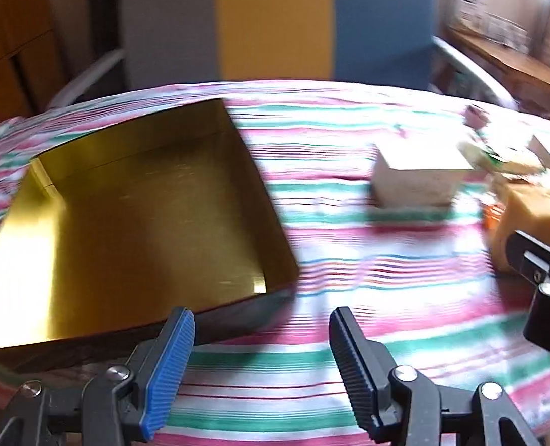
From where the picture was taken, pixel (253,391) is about 0.182m away.
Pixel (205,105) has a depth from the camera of 0.352m.
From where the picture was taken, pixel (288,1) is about 0.806m away.
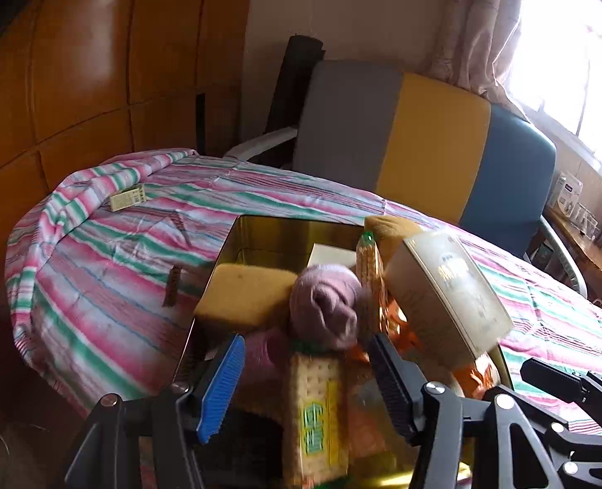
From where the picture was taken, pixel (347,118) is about 0.927m away.
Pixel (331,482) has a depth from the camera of 0.105m.
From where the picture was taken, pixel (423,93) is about 0.784m away.
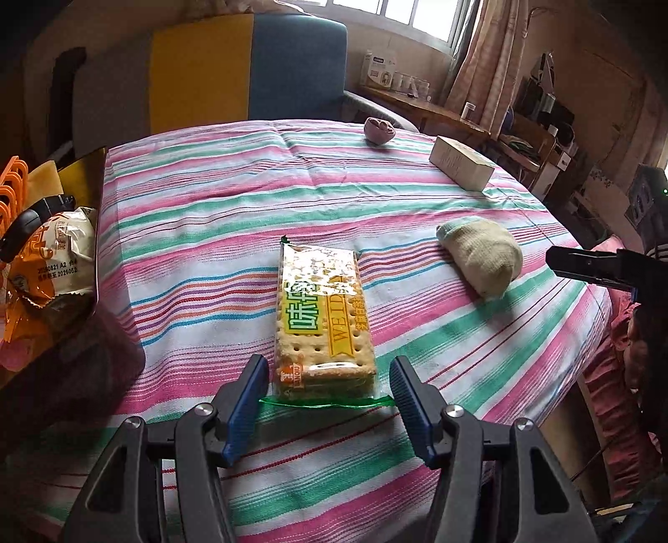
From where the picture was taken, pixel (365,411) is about 0.114m away.
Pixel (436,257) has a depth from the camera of 0.199m.
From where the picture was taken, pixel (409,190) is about 0.280m away.
